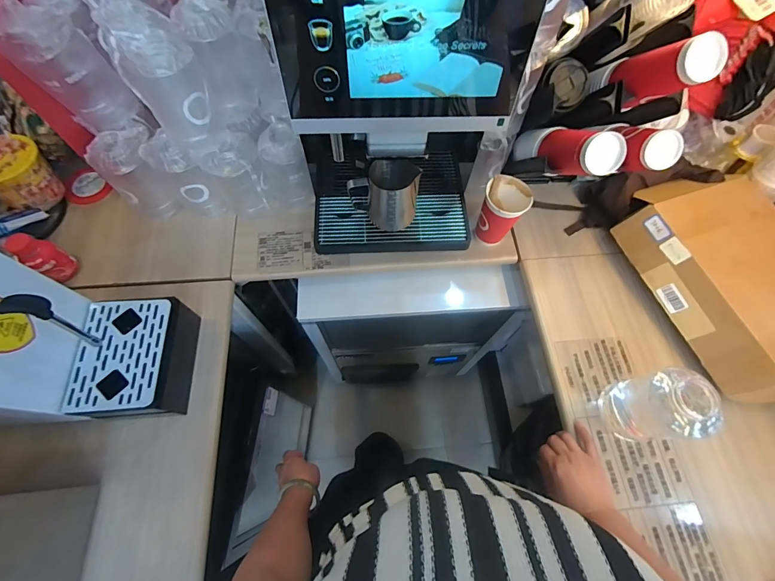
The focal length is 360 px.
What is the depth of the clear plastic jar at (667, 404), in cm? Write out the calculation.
Endpoints: (596, 407), (721, 401)
Physical size ~ 19.5 cm
Apparent size = sqrt((721 - 596)**2 + (407 - 401)**2) = 125 px
Depth = focal length * physical size / apparent size = 360 * 19.5 / 125 = 56.2 cm
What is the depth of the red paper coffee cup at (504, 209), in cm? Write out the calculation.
Endpoints: (511, 176), (493, 245)
Physical size ~ 14.2 cm
Apparent size = sqrt((511 - 493)**2 + (245 - 176)**2) = 71 px
Depth = focal length * physical size / apparent size = 360 * 14.2 / 71 = 72.0 cm
